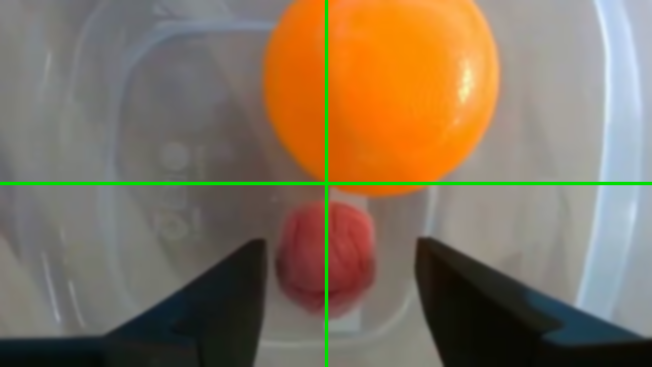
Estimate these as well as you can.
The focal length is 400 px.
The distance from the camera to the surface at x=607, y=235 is 0.144 metres.
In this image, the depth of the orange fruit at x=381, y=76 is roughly 0.078 metres.
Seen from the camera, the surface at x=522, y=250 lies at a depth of 0.141 metres.
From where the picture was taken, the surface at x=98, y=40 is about 0.116 metres away.
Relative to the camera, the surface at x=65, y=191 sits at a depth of 0.121 metres.
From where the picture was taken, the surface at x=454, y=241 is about 0.138 metres away.
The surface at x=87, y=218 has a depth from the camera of 0.123 metres.
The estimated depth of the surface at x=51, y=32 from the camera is 0.114 metres.
